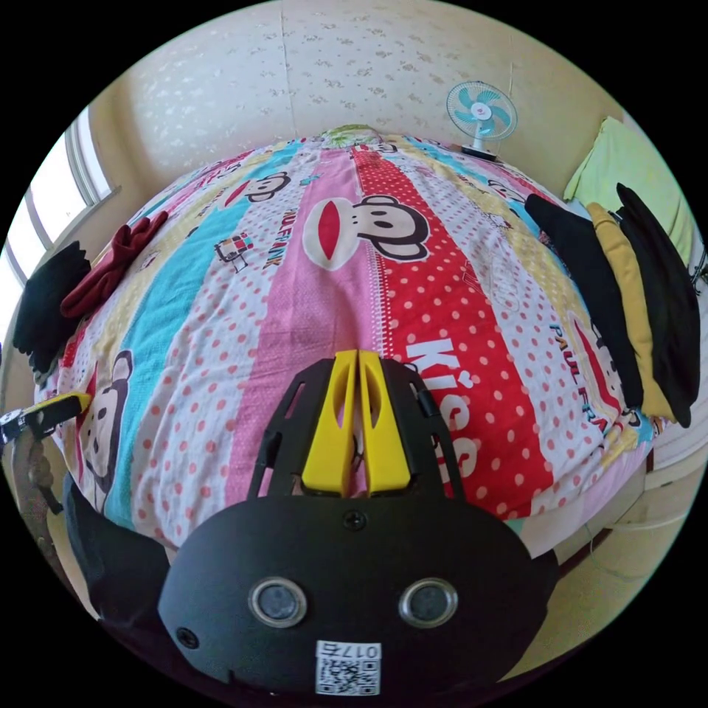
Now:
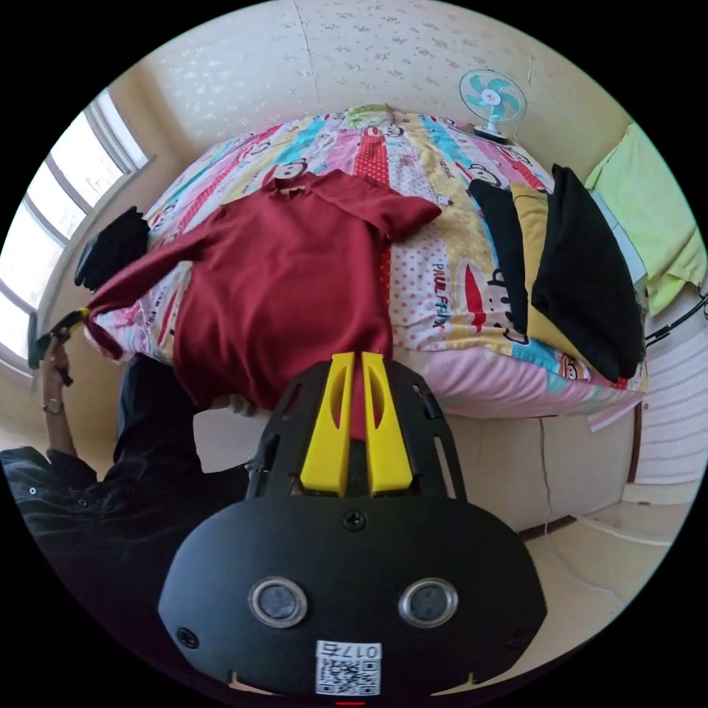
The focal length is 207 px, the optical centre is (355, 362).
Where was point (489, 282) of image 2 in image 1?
[595, 343]
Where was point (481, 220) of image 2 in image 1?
[546, 248]
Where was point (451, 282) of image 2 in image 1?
[576, 355]
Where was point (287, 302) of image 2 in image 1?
hidden
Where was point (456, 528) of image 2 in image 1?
on the gripper
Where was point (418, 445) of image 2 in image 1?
on the gripper
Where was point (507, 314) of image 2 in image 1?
[620, 386]
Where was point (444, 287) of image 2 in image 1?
[575, 366]
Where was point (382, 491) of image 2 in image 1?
on the gripper
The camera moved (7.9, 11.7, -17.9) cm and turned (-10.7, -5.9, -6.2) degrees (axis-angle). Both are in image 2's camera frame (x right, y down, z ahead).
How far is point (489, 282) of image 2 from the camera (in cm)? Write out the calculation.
Match in image 1: (595, 343)
Lens distortion: too large to triangulate
Estimated depth ≈ 28.6 cm
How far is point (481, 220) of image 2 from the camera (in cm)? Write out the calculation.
Match in image 1: (546, 248)
Lens distortion: too large to triangulate
Estimated depth ≈ 32.3 cm
